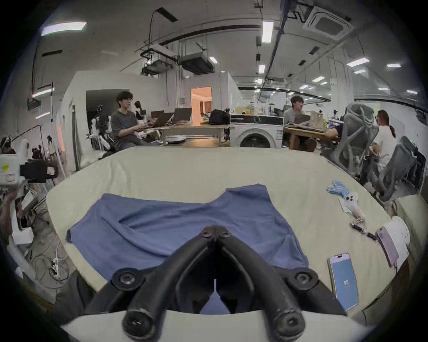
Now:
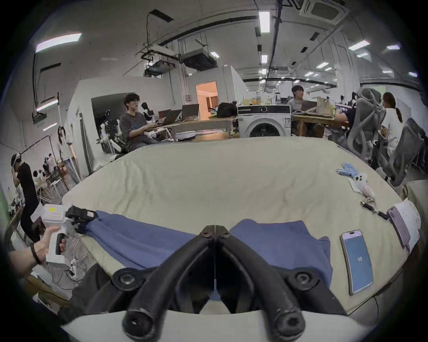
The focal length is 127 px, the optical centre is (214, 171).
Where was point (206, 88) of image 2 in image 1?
[201, 92]
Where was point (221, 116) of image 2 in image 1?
[212, 123]
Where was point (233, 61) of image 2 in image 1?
[230, 68]
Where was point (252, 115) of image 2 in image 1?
[244, 124]
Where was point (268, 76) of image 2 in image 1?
[263, 85]
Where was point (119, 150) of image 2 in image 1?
[108, 148]
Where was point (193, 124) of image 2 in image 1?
[184, 128]
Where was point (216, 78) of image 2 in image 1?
[212, 83]
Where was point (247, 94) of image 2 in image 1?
[240, 102]
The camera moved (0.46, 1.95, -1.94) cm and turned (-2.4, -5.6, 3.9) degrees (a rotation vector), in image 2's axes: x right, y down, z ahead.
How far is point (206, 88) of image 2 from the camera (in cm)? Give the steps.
Same point in image 1: (201, 92)
Lens distortion: too large to triangulate
Depth ≈ 556.5 cm
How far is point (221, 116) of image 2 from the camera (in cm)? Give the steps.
Same point in image 1: (212, 123)
Lens distortion: small
Without the rotation = (212, 123) rotated by (2.4, 5.6, -3.9) degrees = (221, 117)
Parallax in y = 117 − 116 = 1 px, too small to triangulate
Depth ≈ 130.4 cm
